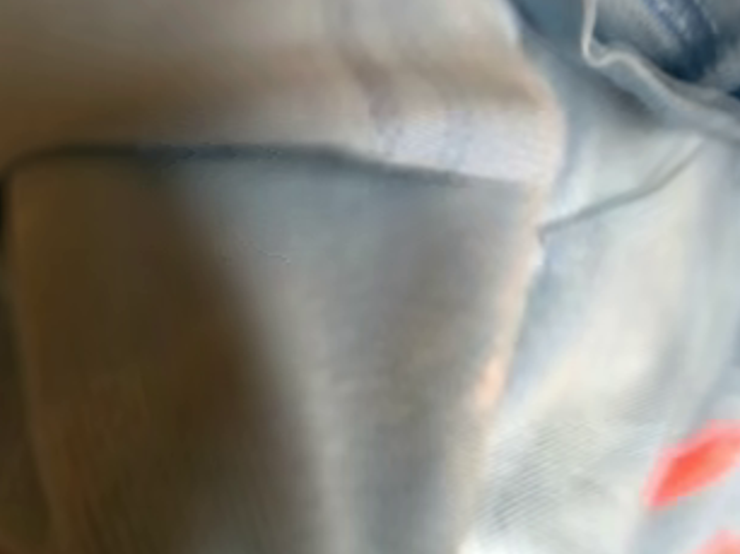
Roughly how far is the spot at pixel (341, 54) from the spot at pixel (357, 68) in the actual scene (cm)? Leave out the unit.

0.5

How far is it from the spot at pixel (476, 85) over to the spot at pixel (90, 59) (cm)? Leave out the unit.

7.6

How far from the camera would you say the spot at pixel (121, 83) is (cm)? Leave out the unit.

13.7

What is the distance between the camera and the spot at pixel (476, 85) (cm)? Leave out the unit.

16.0

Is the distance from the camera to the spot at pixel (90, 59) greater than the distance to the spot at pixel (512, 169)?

No.

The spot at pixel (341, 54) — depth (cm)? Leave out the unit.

15.0

